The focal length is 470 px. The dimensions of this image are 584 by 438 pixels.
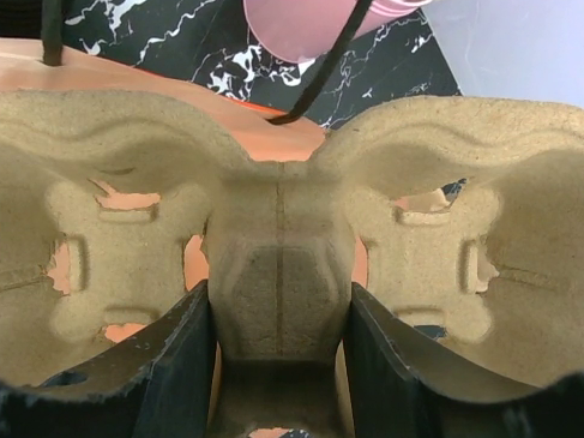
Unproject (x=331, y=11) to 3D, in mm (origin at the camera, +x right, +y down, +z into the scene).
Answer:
(31, -162, 368)

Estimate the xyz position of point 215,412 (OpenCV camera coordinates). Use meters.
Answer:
(-0.021, 0.051, 0.124)

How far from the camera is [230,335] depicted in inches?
4.70

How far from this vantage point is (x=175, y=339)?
3.71 inches

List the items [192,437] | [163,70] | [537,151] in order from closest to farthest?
[192,437] → [537,151] → [163,70]

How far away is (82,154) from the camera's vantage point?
0.12 m

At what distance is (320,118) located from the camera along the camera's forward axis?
1.615ft

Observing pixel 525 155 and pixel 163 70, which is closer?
pixel 525 155

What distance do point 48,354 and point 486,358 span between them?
14.8 centimetres

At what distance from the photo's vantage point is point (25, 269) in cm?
14.9

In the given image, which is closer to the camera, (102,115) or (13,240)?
(102,115)

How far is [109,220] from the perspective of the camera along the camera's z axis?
6.05 inches

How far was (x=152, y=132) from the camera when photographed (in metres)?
0.12

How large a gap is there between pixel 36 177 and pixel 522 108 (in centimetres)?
13.9

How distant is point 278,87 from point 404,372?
420 mm

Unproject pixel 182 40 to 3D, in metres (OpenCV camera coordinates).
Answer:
(-0.097, -0.158, 0.414)

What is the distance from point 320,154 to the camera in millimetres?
116

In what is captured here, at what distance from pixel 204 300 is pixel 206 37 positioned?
359mm

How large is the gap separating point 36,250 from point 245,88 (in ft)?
1.07

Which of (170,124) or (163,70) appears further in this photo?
(163,70)

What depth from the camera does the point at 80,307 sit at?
15.7 cm

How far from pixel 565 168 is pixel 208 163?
10.0 centimetres

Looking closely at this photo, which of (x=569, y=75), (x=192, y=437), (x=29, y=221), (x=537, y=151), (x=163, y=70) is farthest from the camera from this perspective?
(x=569, y=75)
